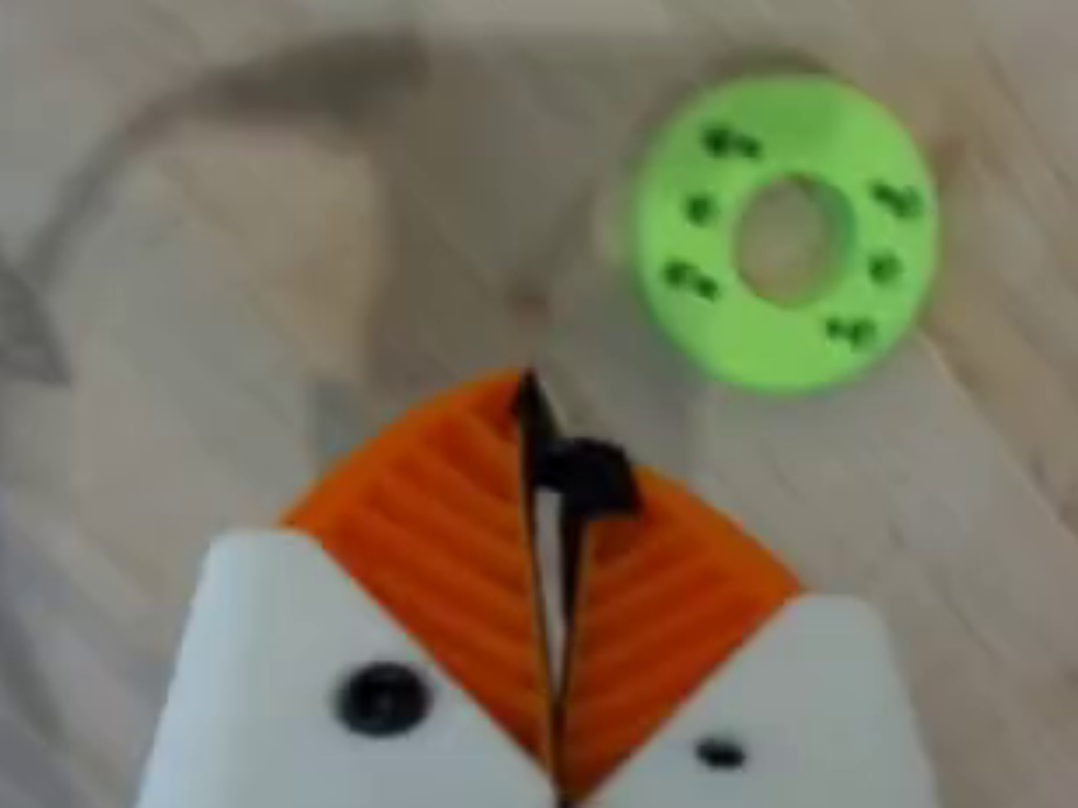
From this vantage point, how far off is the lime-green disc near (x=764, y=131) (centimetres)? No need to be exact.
Approximately 35cm
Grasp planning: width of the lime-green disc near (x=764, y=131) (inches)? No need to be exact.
Approximately 3in
